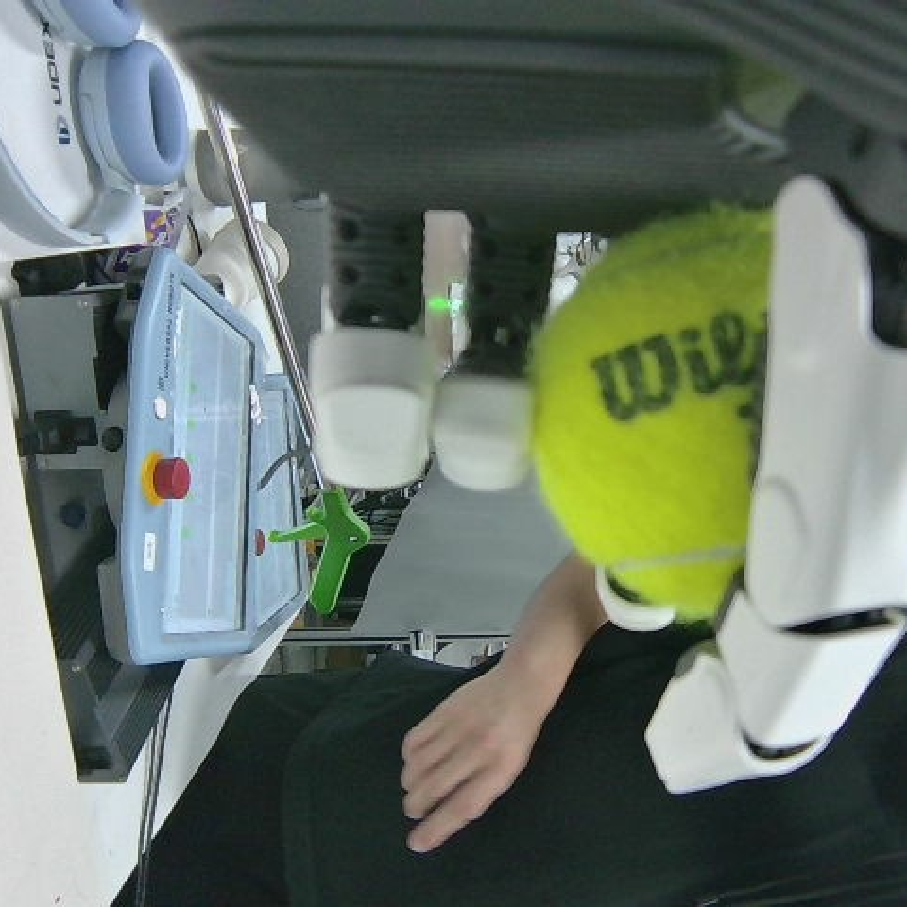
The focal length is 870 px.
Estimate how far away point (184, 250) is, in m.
0.885
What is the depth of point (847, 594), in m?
0.090
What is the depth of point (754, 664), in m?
0.103
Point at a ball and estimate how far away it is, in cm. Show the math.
Position in the image: (650, 359)
Edges: (634, 595), (656, 221)
Span in the image = sqrt((656 - 634)^2 + (595 - 221)^2) = 375 px
Real span: about 5.1 cm
Distance = focal length * real span / span in the image = 870 * 5.1 / 375 = 11.8 cm
